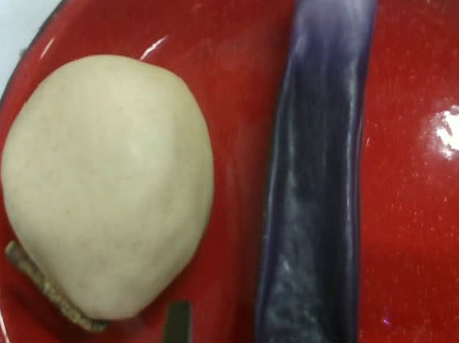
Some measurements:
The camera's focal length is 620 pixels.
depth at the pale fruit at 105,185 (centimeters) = 19.1
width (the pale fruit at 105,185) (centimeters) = 8.2
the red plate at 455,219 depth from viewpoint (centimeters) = 22.8
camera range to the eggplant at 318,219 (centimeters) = 22.0
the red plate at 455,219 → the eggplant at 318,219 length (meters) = 0.052
